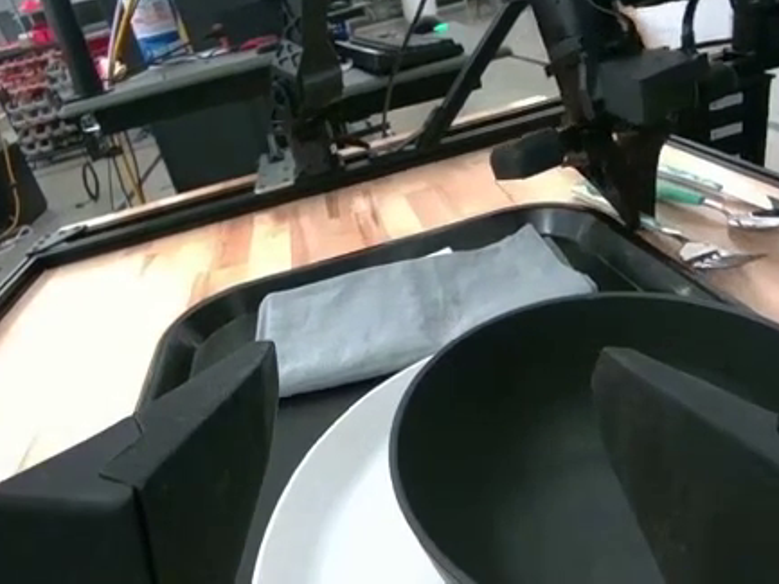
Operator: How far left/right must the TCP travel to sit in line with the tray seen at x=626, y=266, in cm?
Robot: Just about 16.5 cm right.
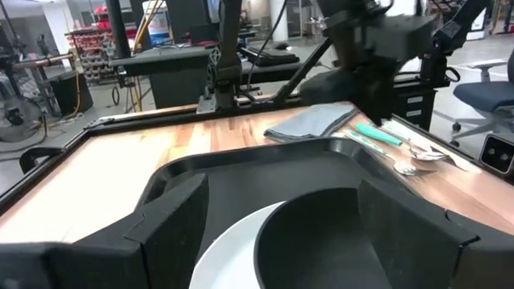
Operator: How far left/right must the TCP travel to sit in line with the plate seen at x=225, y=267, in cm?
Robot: Just about 4.3 cm left.
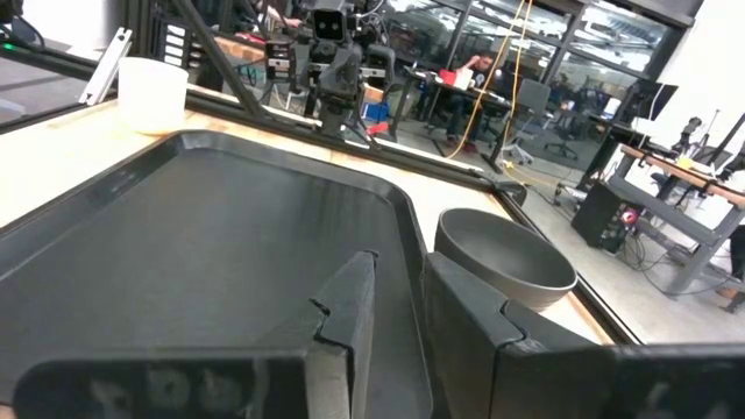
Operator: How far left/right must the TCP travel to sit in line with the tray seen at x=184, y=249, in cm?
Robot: Just about 18.1 cm left.
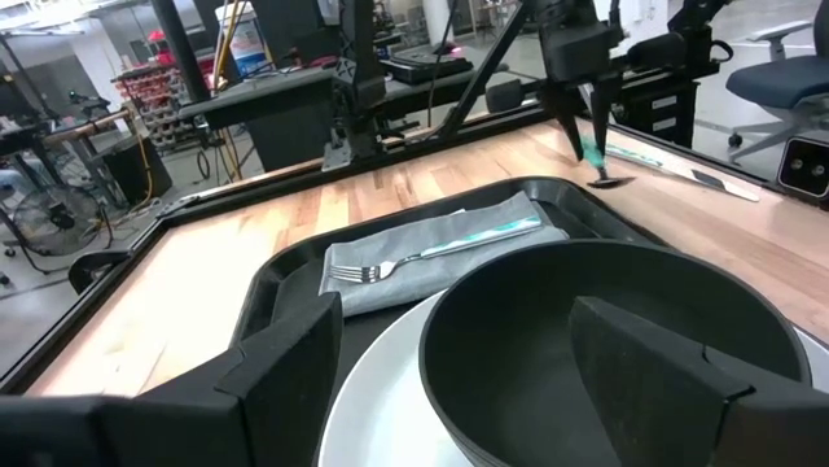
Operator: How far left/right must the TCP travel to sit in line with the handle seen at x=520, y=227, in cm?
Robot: Just about 8.9 cm right.
